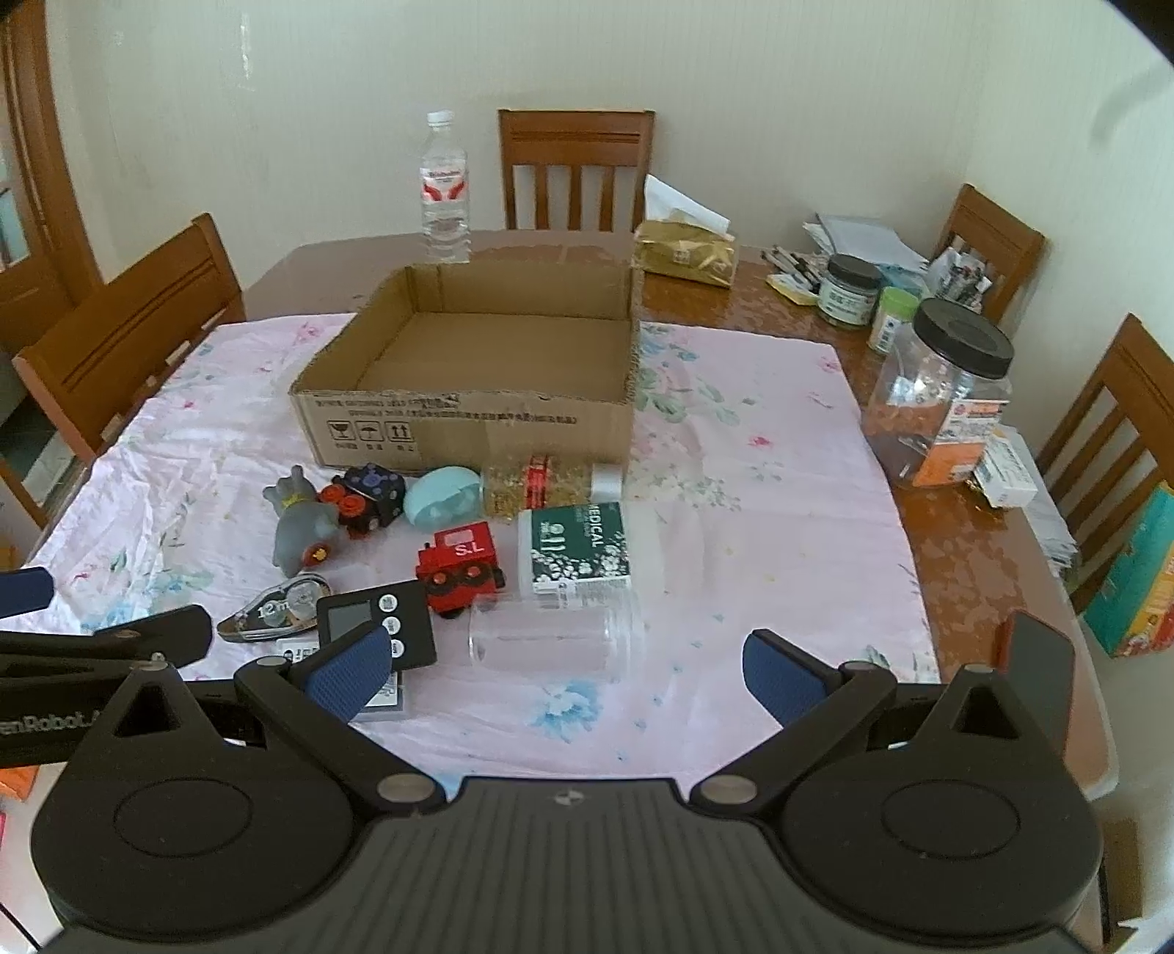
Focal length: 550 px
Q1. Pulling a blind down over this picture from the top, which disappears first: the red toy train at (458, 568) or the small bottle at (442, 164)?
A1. the small bottle

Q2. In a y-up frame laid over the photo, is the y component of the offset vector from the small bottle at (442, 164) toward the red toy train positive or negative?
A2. negative

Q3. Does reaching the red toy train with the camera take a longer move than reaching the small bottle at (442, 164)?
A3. no

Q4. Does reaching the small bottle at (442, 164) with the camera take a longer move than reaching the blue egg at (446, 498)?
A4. yes

